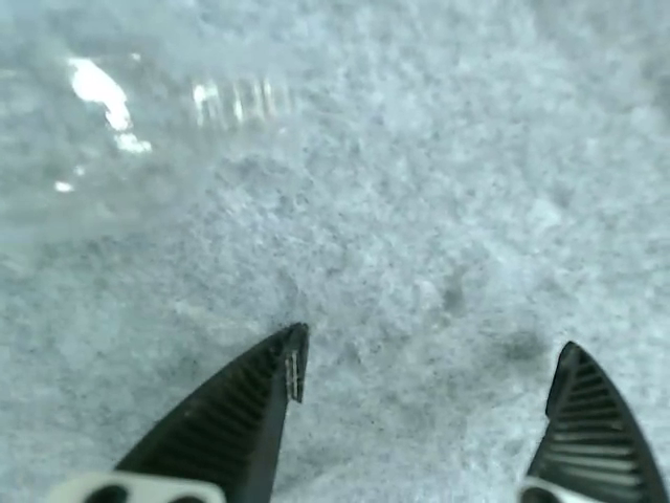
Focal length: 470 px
The distance between the lens and the spot at x=476, y=328 is 119 mm.
The real-world distance between the spot at x=40, y=159 and the spot at x=171, y=107 is approximately 33 mm.
The estimated depth of the spot at x=40, y=159 from the camera is 104 mm.
